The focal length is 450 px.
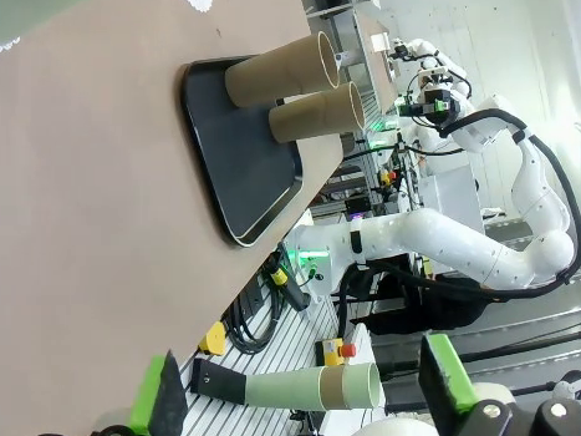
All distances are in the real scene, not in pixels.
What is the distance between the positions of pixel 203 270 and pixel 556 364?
3.76 m

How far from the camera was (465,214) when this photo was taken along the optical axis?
8.267ft

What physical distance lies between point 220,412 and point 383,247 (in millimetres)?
576

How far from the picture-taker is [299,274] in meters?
1.13

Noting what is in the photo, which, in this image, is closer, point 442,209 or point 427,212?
point 427,212

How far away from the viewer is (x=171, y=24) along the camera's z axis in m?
0.53

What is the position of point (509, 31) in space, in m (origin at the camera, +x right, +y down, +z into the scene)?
(2.511, -2.113, 4.444)

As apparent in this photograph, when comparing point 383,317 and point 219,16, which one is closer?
point 219,16

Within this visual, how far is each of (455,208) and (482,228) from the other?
0.21 m

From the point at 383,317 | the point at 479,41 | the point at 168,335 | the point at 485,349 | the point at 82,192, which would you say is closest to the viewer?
the point at 82,192

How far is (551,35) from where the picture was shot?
3.99 meters

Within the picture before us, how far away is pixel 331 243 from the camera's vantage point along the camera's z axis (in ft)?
3.75

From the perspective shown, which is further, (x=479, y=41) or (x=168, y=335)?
(x=479, y=41)

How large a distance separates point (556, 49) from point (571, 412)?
5091mm

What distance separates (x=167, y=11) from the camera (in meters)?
0.53

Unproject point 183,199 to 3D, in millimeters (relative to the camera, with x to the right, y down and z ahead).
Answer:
(-125, -20, 518)

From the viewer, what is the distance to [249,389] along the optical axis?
2.727ft

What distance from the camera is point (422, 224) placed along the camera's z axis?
1.03 meters

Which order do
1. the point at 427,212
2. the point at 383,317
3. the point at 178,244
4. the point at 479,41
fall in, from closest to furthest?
the point at 178,244 → the point at 427,212 → the point at 383,317 → the point at 479,41

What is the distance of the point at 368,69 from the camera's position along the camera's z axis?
2286mm

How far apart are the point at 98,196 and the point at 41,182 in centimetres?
6.7

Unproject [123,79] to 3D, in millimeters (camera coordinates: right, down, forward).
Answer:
(-178, -145, 442)

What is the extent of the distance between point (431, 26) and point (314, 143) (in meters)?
4.53
